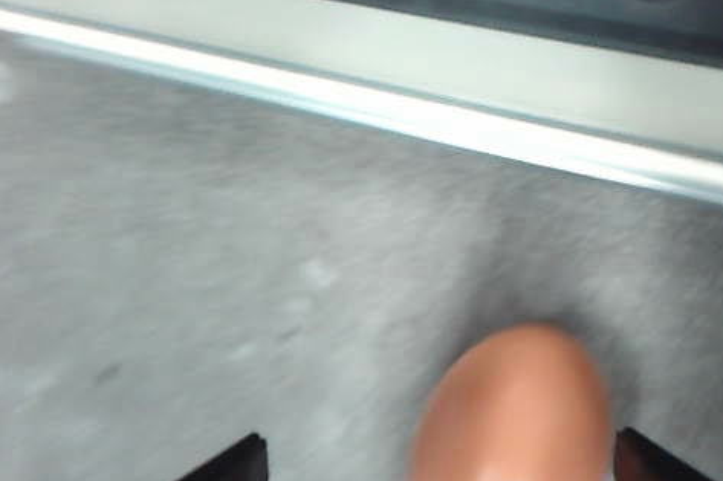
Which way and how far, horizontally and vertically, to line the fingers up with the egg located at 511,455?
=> right by 1.4 cm and down by 1.4 cm
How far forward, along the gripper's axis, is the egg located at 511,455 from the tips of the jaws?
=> 1.9 cm
